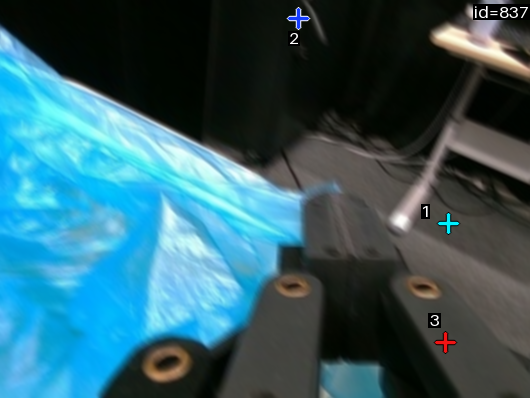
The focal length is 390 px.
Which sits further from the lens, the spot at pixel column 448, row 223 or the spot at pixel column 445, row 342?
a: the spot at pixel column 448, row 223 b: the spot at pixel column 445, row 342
a
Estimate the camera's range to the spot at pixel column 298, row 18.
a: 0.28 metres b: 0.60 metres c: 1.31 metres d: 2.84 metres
c
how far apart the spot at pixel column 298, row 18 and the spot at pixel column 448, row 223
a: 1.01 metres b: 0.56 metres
a
